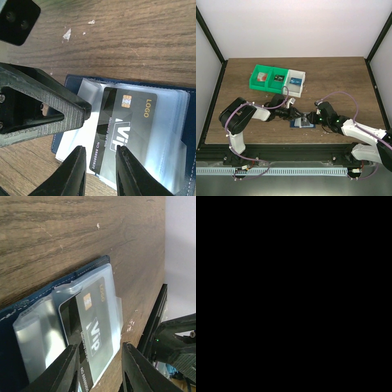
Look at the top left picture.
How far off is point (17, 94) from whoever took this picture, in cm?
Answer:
About 13.5 centimeters.
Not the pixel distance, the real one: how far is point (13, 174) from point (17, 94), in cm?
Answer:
Roughly 18.5 centimeters.
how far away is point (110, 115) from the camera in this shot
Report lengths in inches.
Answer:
Around 6.0 inches.
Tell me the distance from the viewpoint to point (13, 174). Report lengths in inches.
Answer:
I'd say 9.9 inches.
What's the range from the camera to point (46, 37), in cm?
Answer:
Estimated at 24.9 centimeters.
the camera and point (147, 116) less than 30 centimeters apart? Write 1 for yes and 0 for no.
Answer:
1
